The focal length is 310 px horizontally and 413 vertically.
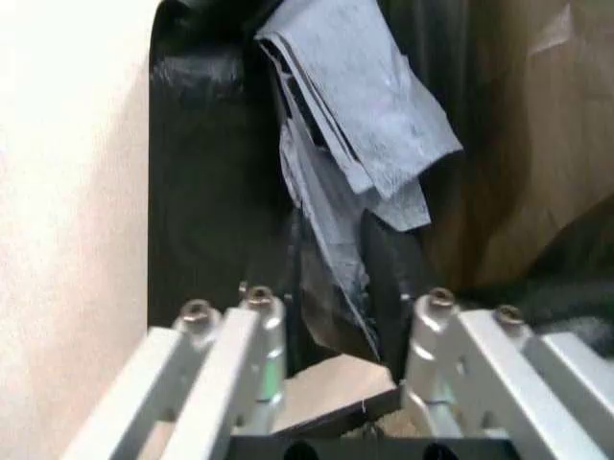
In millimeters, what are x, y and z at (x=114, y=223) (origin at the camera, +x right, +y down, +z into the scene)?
(-162, -6, 259)

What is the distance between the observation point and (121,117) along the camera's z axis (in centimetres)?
23.1

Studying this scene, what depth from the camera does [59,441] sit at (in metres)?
0.33

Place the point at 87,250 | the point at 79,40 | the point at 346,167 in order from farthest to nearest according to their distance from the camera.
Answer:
the point at 87,250, the point at 79,40, the point at 346,167

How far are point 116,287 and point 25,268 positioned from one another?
0.212 feet

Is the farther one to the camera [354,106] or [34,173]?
[34,173]

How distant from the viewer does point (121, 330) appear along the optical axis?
0.30 meters

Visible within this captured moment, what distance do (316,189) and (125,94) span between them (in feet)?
0.58

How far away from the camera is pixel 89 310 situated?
0.920 feet

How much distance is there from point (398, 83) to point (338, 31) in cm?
3.2

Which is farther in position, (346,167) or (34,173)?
(34,173)

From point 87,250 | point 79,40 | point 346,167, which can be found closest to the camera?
point 346,167

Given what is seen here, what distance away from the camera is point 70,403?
31.2cm

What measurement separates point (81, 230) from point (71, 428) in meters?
0.19

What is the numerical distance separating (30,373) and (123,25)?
0.25m

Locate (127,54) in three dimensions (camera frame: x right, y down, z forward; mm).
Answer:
(-127, -95, 217)

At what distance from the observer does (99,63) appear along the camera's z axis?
21.2cm

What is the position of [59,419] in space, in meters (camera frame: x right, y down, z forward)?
(-0.252, 0.142, 0.314)

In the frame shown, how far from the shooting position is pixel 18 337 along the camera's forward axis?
10.39 inches

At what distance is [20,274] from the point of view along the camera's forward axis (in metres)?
0.24

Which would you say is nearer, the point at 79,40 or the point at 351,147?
the point at 351,147

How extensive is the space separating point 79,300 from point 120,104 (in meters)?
0.14

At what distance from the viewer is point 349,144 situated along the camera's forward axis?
0.13 metres
